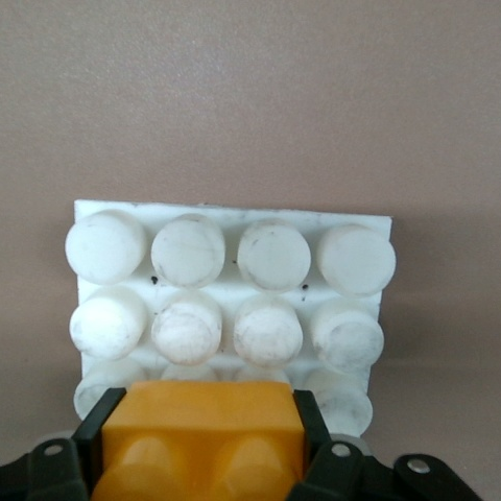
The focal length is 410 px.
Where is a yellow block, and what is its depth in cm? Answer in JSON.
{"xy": [180, 438], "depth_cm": 12.1}
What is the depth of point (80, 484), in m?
0.09
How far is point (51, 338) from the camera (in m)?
0.18
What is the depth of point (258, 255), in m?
0.15
